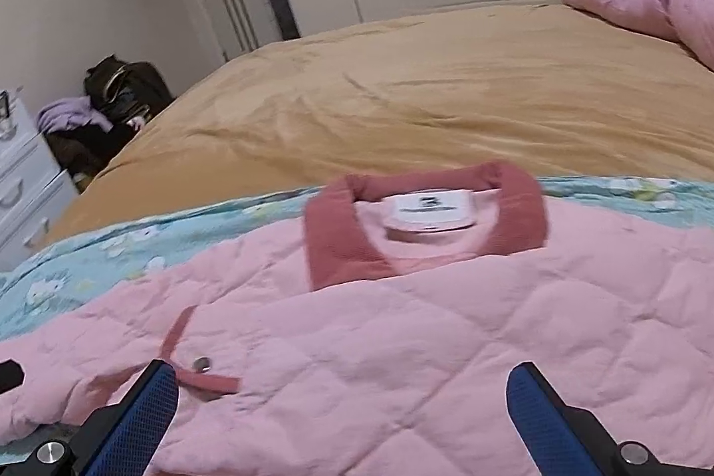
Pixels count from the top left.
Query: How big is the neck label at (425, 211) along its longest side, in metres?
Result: Approximately 0.091 metres
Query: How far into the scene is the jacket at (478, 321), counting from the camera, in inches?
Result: Approximately 9.8 inches
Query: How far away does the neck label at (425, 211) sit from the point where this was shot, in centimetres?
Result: Approximately 39.0 centimetres
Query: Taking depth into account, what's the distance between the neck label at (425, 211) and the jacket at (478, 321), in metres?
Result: Approximately 0.165 metres
